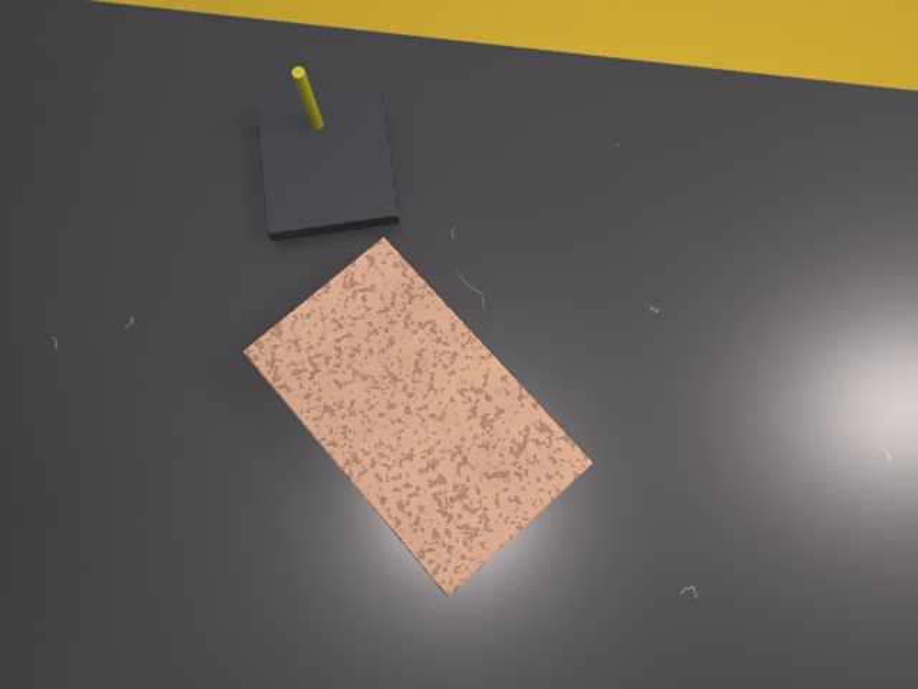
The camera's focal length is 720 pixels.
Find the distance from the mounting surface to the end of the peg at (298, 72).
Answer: 4.0 cm.
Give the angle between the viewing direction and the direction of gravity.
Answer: 15 deg.
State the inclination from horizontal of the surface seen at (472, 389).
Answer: 0 deg.
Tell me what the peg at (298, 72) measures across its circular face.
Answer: 0.5 cm.
